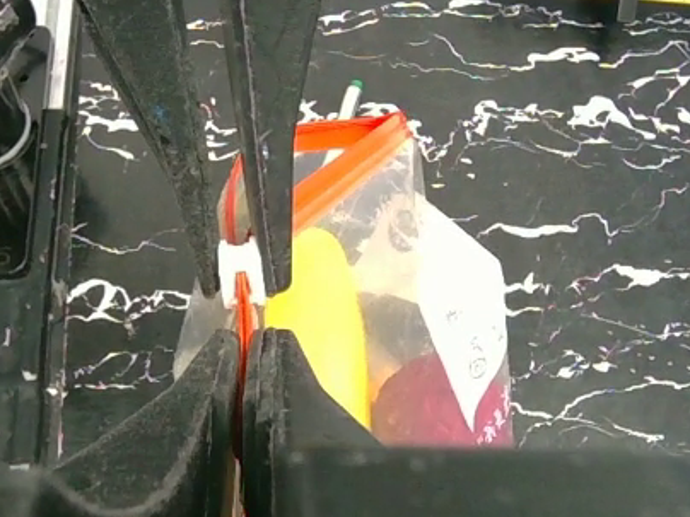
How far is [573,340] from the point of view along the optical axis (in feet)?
1.439

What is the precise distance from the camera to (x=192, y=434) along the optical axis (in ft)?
0.288

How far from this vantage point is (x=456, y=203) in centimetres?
47.7

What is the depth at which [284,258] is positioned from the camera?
0.162 metres

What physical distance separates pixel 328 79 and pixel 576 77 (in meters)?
0.175

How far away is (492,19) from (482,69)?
5.1 centimetres

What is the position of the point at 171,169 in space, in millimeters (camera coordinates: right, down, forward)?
(-35, -18, 147)

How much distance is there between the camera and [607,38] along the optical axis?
1.823 feet

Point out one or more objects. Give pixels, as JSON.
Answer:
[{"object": "clear bag", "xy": [451, 267]}]

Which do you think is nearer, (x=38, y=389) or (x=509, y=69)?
(x=38, y=389)

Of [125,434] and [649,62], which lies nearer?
[125,434]

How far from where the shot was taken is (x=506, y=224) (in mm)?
472

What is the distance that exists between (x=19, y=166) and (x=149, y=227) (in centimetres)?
9.2

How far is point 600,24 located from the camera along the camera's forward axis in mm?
561

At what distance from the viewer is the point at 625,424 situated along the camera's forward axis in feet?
1.372

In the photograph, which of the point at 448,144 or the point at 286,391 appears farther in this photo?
the point at 448,144

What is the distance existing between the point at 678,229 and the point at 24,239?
40.5 cm

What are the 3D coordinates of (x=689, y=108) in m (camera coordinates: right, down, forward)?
(0.237, -0.104, 0.530)
